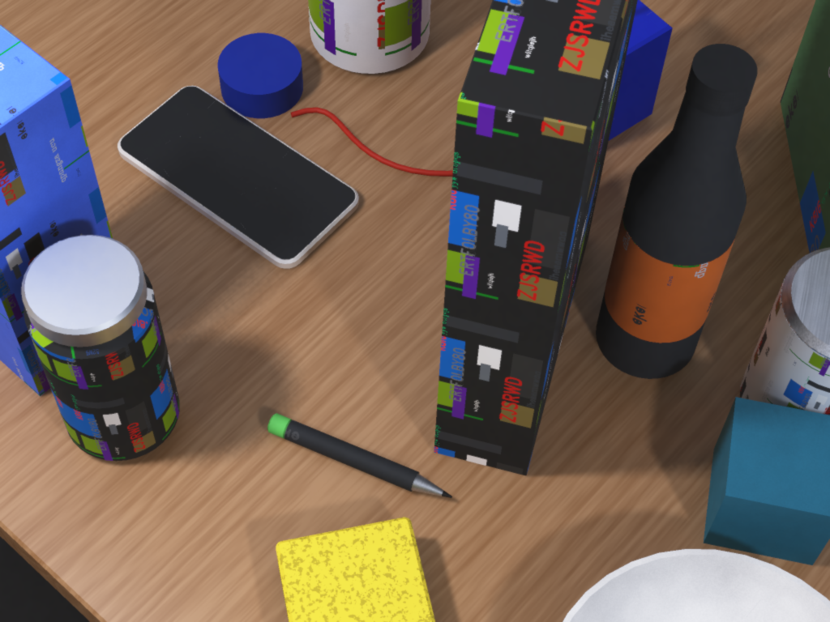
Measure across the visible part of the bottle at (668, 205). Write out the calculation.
True size ≈ 5.8 cm
Edge pixels: (628, 191), (737, 229)
Size in pixels = √((737 - 628)² + (229 - 191)²) = 115 px
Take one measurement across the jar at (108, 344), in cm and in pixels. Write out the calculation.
True size ≈ 6.3 cm
Edge pixels: (43, 370), (160, 325)
Size in pixels = √((160 - 43)² + (370 - 325)²) = 125 px
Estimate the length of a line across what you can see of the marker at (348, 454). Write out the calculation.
True size ≈ 11.1 cm
Edge pixels: (269, 421), (452, 497)
Size in pixels = √((452 - 269)² + (497 - 421)²) = 198 px
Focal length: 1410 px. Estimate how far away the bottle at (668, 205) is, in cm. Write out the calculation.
Distance from the camera = focal length × true size / size in pixels = 1410 × 5.8 / 115 = 71.1 cm
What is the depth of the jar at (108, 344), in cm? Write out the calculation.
Distance from the camera = focal length × true size / size in pixels = 1410 × 6.3 / 125 = 71.1 cm
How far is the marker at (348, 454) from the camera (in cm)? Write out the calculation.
Distance from the camera = focal length × true size / size in pixels = 1410 × 11.1 / 198 = 79.0 cm
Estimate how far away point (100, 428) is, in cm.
75.1
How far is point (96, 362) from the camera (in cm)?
69.6
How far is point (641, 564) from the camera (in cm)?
71.4
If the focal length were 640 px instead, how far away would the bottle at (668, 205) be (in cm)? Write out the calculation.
Distance from the camera = focal length × true size / size in pixels = 640 × 5.8 / 115 = 32.3 cm
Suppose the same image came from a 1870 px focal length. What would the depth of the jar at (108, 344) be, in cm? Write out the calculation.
Distance from the camera = focal length × true size / size in pixels = 1870 × 6.3 / 125 = 94.2 cm
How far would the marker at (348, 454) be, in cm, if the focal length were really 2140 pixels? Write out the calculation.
Distance from the camera = focal length × true size / size in pixels = 2140 × 11.1 / 198 = 120.0 cm
